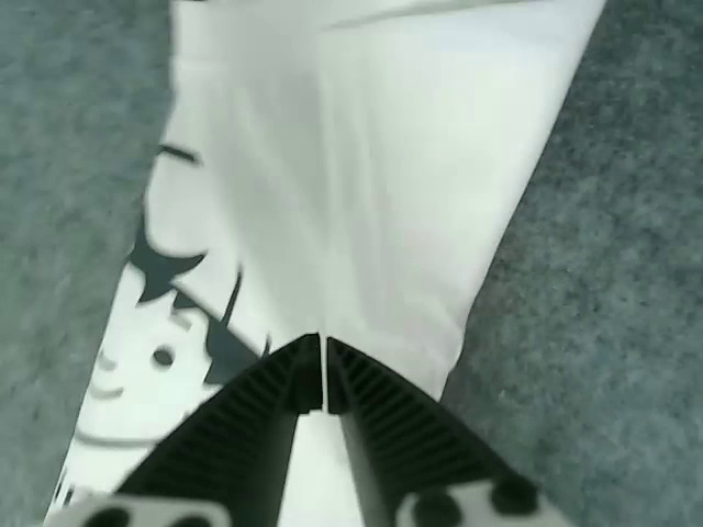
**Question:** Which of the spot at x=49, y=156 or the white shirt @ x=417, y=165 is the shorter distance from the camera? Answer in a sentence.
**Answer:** The spot at x=49, y=156 and the white shirt @ x=417, y=165 differ in depth, and the closer of them is the white shirt @ x=417, y=165.

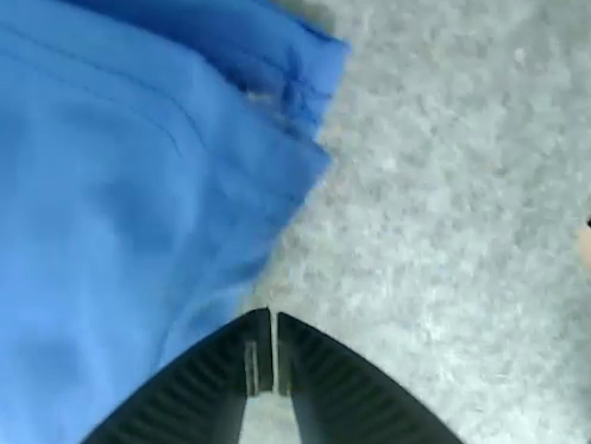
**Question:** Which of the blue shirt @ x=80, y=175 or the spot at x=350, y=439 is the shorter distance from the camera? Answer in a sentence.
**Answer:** The blue shirt @ x=80, y=175 and the spot at x=350, y=439 differ in depth, and the closer of them is the spot at x=350, y=439.

